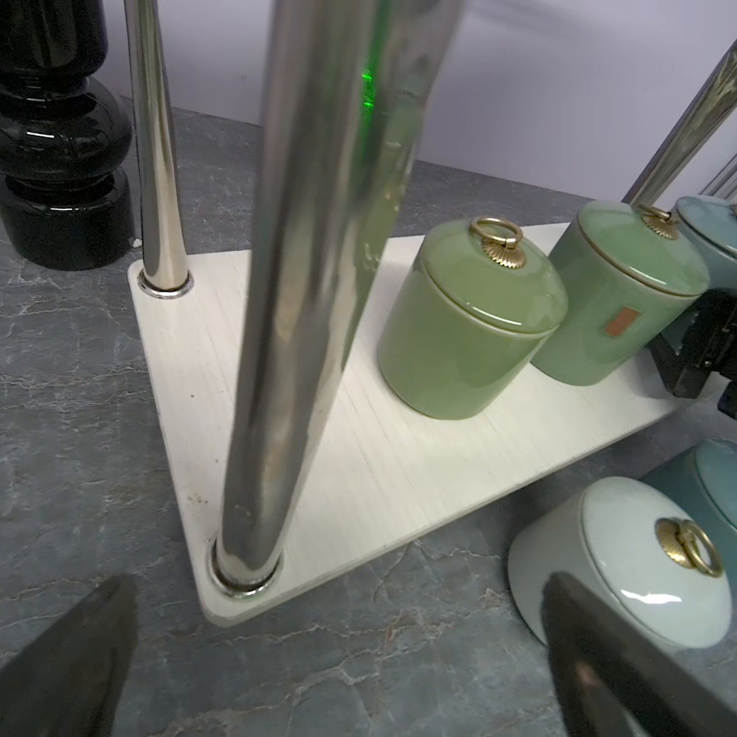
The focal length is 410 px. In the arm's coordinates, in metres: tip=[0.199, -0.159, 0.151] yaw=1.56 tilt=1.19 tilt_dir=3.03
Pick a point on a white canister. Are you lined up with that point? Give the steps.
White canister: at (628, 575)
Where the gripper would land, going straight down: (253, 673)
Error right in the picture ≈ 0.152 m
Error up in the picture ≈ 0.030 m
Picture right, in the arm's axes = (cos(yaw), sin(yaw)) = (cos(1.56), sin(1.56)) = (0.011, 1.000)
Picture up, in the arm's axes = (-sin(yaw), cos(yaw)) = (-1.000, 0.011)
Move = error right × picture right + error up × picture up = 0.152 × (0.011, 1.000) + 0.030 × (-1.000, 0.011) = (-0.028, 0.152) m
New position = tip + move = (0.199, -0.159) + (-0.028, 0.152) = (0.171, -0.007) m
Distance to move = √((-0.028)² + 0.152²) = 0.155 m
Lined up (within 0.02 m)? 0.155 ≥ 0.02, so no
